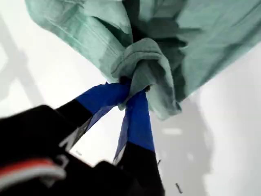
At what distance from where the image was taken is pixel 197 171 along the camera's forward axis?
0.862ft

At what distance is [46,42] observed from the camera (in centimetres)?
27.3

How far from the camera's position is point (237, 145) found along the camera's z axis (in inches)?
9.03

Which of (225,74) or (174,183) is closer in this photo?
(225,74)

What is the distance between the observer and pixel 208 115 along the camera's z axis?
0.751 feet

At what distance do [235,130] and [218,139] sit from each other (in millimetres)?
22

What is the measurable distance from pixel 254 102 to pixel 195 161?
0.338 feet

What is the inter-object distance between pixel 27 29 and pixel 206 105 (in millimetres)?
254

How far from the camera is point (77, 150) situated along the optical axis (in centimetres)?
33.6

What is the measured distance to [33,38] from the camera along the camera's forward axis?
11.00 inches

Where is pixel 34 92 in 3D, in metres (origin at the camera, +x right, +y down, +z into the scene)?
(-0.150, -0.009, 0.318)

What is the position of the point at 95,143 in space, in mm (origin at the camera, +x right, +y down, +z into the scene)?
(-53, 72, 313)

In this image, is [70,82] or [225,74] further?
[70,82]

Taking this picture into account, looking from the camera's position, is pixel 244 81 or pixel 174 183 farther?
pixel 174 183

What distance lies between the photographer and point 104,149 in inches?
12.24

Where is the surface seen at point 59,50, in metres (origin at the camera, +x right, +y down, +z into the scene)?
(-0.094, -0.064, 0.271)

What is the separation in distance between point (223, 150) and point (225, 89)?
7.6 cm

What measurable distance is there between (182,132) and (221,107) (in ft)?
0.181

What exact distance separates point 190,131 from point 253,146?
0.067 m

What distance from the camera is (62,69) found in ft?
0.926

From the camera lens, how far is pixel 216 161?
247mm
